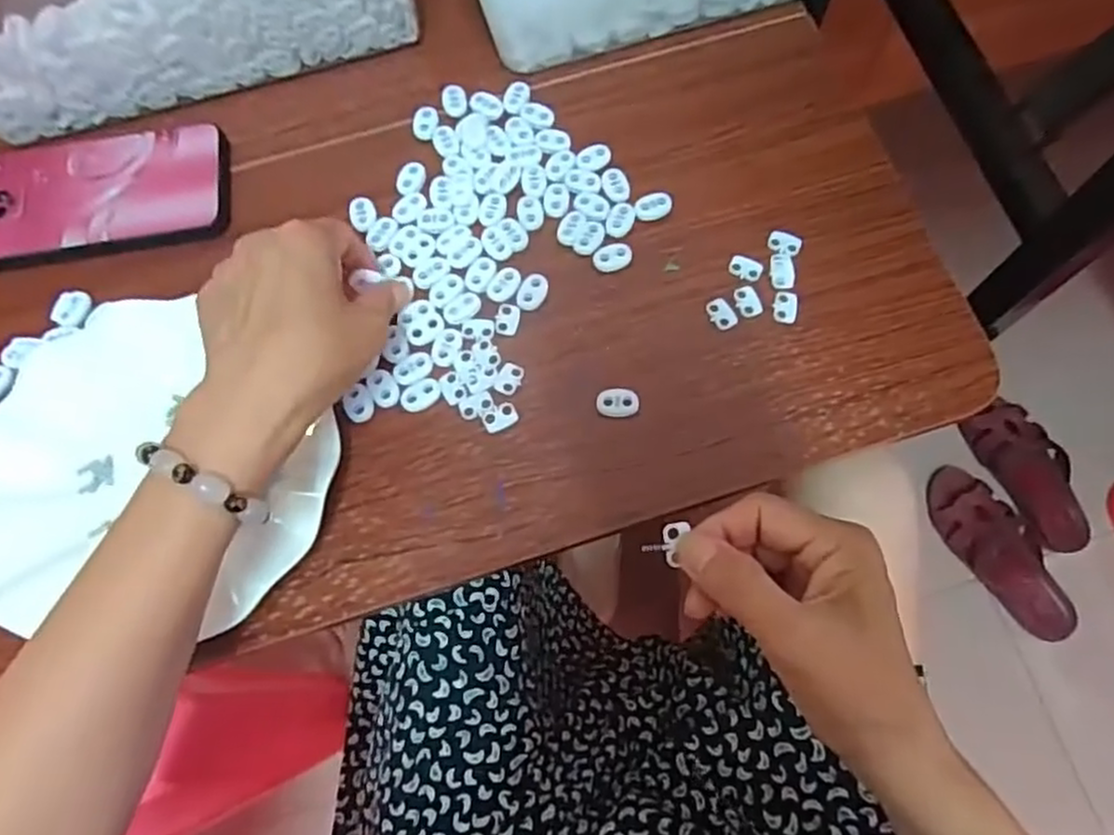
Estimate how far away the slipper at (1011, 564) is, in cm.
84.8
